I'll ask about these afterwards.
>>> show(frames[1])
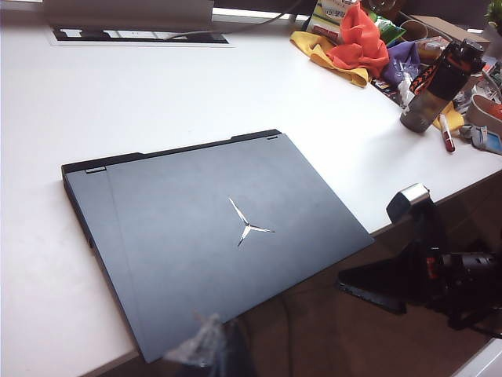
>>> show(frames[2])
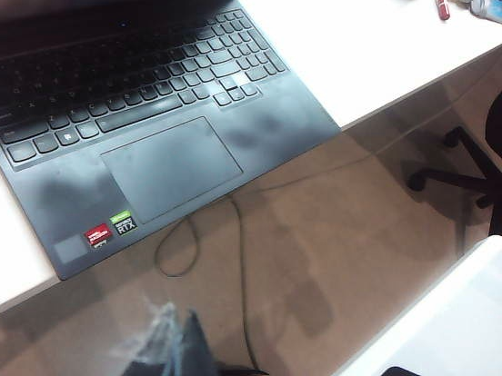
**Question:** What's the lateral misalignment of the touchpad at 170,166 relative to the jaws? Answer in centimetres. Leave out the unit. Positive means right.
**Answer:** -3.9

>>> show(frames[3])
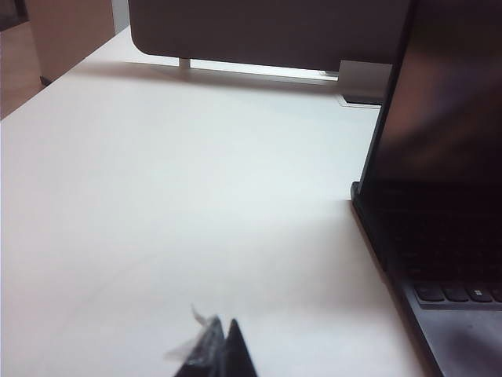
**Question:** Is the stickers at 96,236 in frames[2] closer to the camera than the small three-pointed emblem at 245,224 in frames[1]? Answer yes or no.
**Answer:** yes

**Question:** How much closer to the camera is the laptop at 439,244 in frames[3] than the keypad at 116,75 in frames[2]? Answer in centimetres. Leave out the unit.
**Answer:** 10.9

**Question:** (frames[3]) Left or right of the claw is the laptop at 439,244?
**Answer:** right

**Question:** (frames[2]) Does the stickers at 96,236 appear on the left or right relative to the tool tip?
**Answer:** left

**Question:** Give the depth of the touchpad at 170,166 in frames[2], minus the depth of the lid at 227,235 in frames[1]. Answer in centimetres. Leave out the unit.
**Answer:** -6.6

